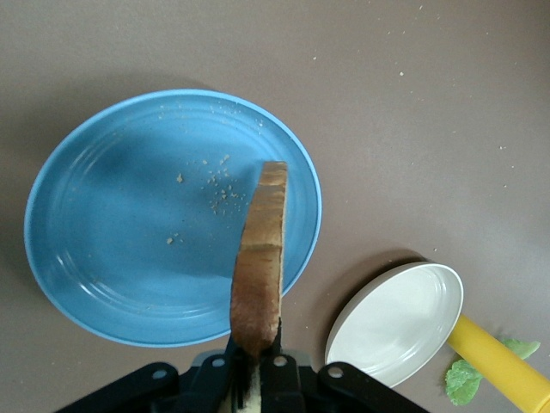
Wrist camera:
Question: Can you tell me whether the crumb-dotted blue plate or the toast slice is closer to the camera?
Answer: The toast slice.

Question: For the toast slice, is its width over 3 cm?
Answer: No.

